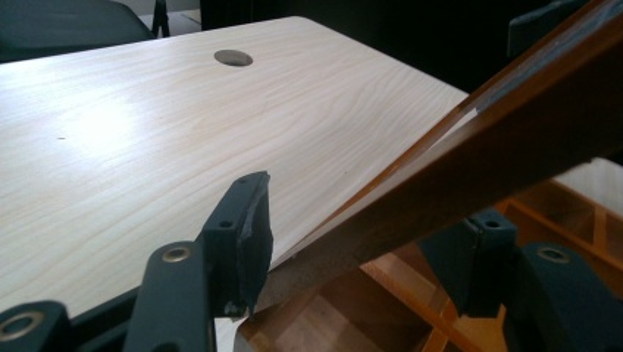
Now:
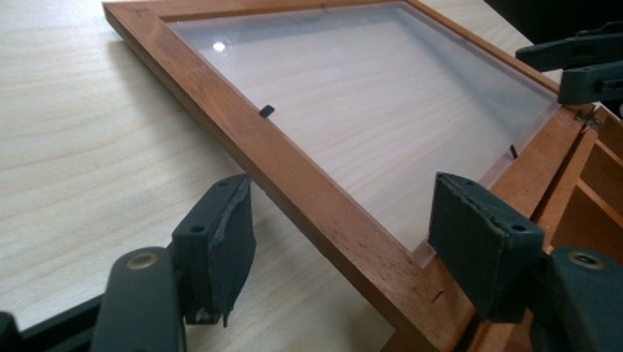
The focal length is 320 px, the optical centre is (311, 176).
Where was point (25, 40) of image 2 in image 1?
out of view
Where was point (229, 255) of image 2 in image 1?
on the gripper
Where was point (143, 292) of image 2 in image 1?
on the gripper
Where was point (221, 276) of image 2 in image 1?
on the gripper
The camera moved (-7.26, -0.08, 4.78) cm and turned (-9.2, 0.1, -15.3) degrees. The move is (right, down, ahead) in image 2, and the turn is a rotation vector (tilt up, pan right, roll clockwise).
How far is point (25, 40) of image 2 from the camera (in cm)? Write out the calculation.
In image 1: out of view, so can't triangulate
Estimated depth ≈ 13.9 cm
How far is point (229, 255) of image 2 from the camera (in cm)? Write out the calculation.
In image 1: it moves with the camera, so can't triangulate
Estimated depth ≈ 7.7 cm
